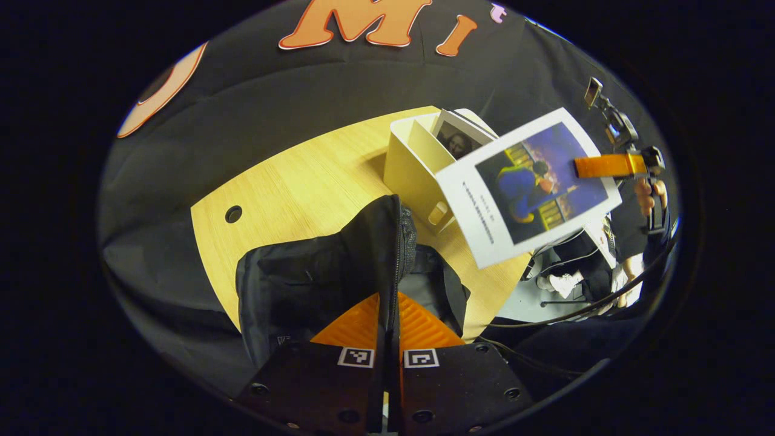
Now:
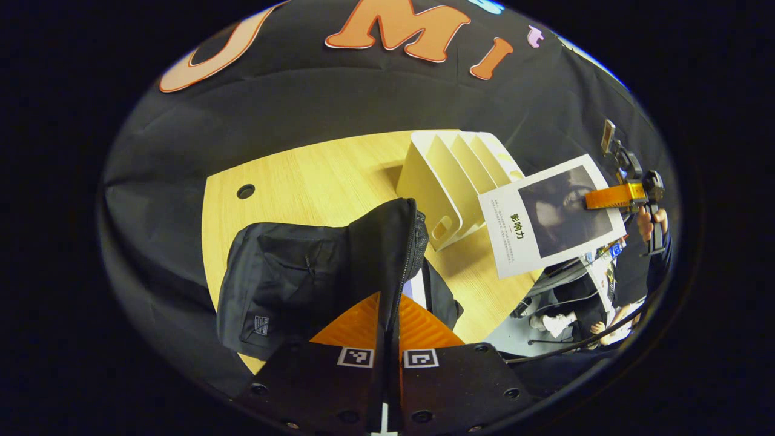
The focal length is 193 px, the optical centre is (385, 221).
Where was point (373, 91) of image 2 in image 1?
[338, 84]
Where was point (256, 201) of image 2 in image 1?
[247, 222]
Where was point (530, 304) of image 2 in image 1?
[534, 266]
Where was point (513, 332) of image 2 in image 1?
[524, 296]
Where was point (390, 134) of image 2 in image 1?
[365, 123]
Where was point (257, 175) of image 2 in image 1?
[240, 194]
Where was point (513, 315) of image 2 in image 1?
[520, 280]
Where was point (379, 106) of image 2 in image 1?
[347, 98]
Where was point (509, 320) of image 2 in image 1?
[517, 286]
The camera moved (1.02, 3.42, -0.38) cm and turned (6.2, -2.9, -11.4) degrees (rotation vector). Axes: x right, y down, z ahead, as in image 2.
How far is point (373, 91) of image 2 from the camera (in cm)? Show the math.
Match in image 1: (338, 84)
Lens distortion: too large to triangulate
Estimated depth ≈ 43.4 cm
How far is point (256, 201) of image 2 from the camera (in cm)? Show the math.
Match in image 1: (247, 222)
Lens distortion: too large to triangulate
Estimated depth ≈ 40.7 cm
